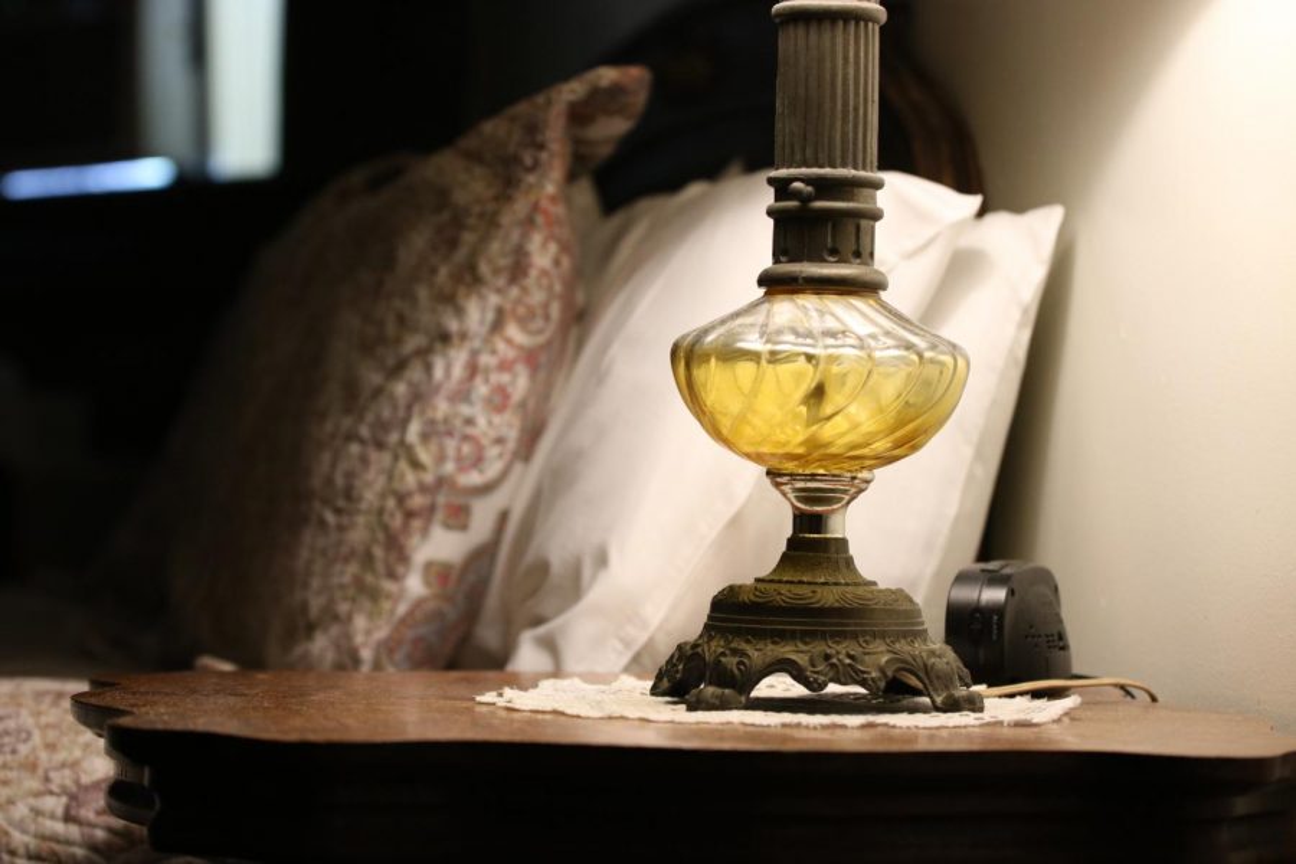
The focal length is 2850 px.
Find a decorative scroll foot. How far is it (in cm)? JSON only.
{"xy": [812, 667], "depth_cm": 136.1}
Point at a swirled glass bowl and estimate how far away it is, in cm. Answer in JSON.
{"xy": [818, 382], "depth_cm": 137.7}
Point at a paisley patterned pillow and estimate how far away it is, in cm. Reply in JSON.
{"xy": [383, 396], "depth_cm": 192.4}
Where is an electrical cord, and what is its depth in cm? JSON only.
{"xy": [1066, 686], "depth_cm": 149.2}
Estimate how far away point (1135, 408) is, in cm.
165.5
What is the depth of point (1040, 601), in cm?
154.6
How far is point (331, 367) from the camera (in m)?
2.01
